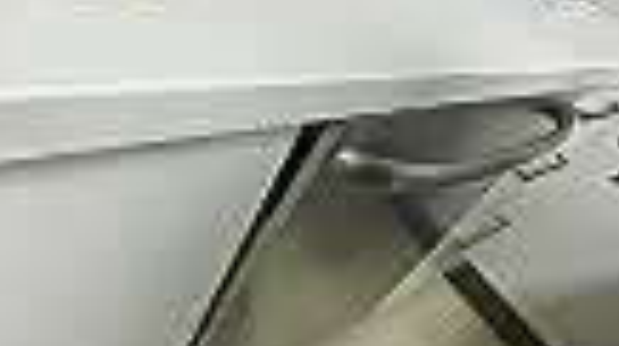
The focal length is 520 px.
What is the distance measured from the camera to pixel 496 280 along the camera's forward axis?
61.25 inches

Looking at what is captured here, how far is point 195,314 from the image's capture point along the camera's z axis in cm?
61.4

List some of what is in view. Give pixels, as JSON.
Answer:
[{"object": "curved handle", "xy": [457, 161]}]

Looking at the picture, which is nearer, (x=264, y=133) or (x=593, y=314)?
(x=264, y=133)

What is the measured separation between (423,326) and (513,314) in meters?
0.292

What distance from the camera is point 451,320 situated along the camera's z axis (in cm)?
155.2

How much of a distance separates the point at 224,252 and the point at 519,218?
3.867 ft

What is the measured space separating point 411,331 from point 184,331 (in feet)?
3.181

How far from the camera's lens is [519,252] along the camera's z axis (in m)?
1.492

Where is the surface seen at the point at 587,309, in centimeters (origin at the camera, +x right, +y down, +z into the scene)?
(77.2, 37.9, 139.4)

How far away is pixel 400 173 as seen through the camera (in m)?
0.478

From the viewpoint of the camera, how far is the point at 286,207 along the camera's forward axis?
1.622 ft

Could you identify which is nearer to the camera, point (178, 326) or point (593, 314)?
point (178, 326)

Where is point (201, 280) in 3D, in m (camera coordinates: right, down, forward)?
(-0.115, 0.115, 0.548)

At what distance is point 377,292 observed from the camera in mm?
1128

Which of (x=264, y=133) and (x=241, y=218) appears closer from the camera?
(x=264, y=133)

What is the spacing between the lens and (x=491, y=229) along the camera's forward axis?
133.7cm

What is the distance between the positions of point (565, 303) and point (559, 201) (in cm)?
30.1
